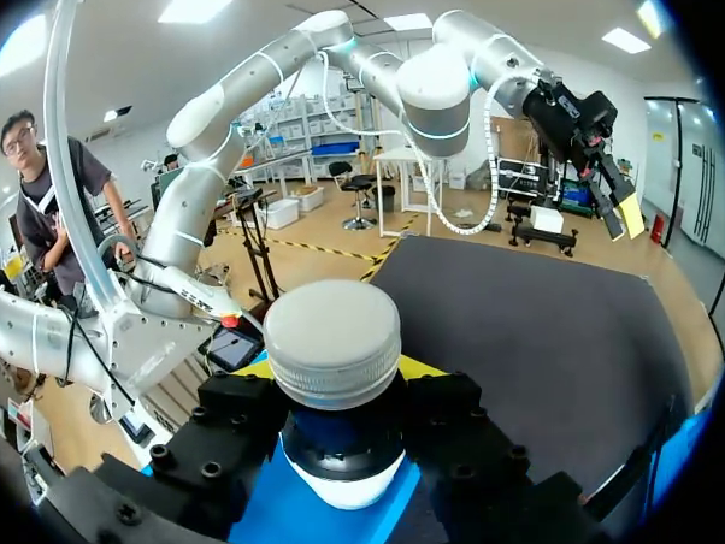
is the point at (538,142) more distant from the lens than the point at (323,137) no
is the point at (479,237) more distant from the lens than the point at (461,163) no
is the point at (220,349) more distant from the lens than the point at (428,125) yes
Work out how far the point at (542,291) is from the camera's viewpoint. 36 cm
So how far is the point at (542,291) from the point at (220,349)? 97 cm
